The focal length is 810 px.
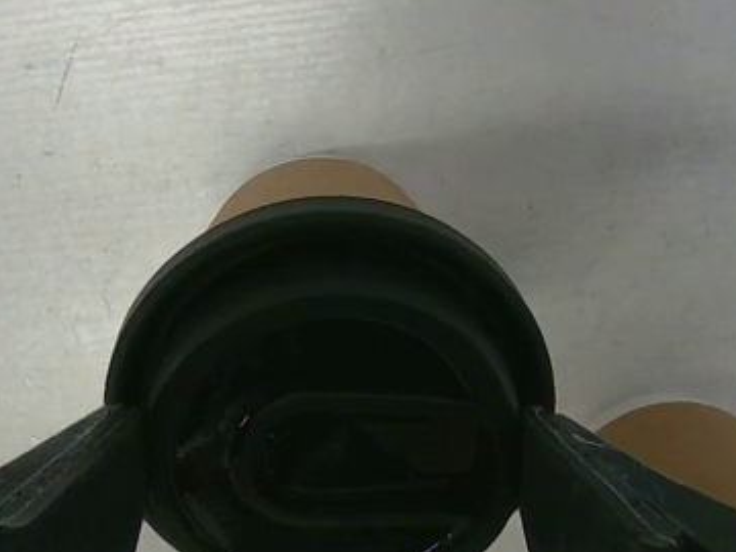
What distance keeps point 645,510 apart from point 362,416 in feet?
0.193

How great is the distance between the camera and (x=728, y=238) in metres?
0.239

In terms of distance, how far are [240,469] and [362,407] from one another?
0.025 metres

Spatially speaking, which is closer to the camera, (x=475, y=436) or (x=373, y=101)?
(x=475, y=436)

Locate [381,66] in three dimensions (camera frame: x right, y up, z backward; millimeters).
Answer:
(4, 59, -226)

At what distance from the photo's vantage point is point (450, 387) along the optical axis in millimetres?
143

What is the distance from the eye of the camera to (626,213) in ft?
0.779

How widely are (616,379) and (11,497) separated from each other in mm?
200

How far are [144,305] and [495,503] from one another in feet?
0.245

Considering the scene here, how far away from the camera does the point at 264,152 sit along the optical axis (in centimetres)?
23.5

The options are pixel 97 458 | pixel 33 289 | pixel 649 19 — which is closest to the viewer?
pixel 97 458

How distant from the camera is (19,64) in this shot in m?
0.228

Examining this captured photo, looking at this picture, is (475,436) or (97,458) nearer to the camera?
(97,458)

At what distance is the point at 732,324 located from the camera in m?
0.247

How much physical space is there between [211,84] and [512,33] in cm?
8.5

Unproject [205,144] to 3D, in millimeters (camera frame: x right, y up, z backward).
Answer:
(-48, 39, -234)

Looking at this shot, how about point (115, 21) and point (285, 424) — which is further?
point (115, 21)

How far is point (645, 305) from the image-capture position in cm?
24.6

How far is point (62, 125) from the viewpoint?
0.234 m

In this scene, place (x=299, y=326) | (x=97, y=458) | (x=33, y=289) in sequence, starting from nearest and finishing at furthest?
(x=97, y=458) < (x=299, y=326) < (x=33, y=289)

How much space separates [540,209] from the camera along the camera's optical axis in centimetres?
23.8

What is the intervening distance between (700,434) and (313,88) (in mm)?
145

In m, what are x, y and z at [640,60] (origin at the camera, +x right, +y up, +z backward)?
(0.075, 0.059, -0.224)
